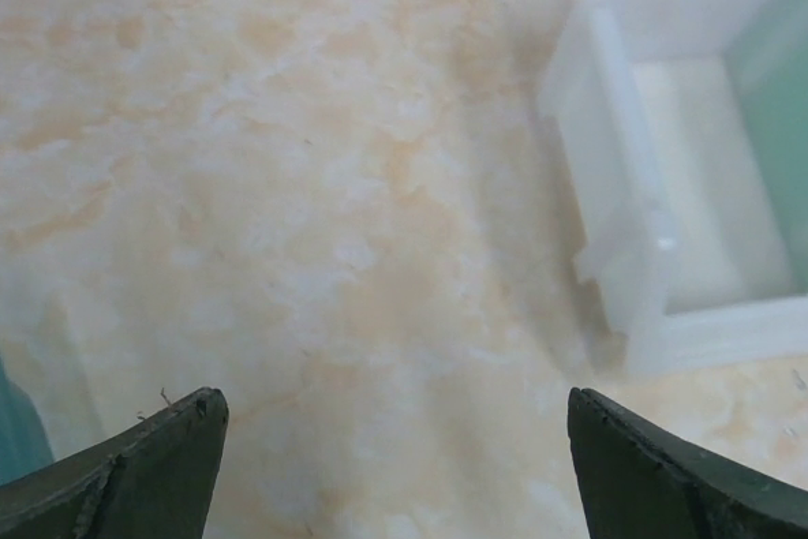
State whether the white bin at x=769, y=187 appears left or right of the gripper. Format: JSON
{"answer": "right"}
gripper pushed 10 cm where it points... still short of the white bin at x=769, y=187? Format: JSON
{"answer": true}
